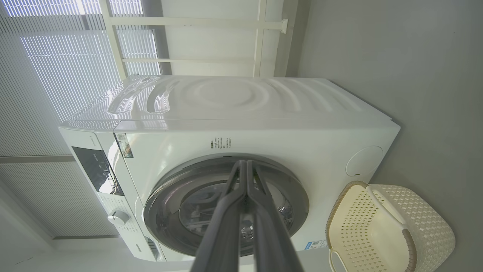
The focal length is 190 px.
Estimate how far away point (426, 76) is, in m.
0.410
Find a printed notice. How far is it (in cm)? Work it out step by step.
Location: (220, 142)
Opposite edges: (210, 142), (231, 142)
Span in the image = 231 − 210 = 21 px
Real span ≈ 4.7 cm
Distance from the camera = focal length × real span / span in the image = 190 × 4.7 / 21 = 42.5 cm
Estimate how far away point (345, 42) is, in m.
0.701
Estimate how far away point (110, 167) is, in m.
0.460
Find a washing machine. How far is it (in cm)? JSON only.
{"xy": [158, 140], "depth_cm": 41.0}
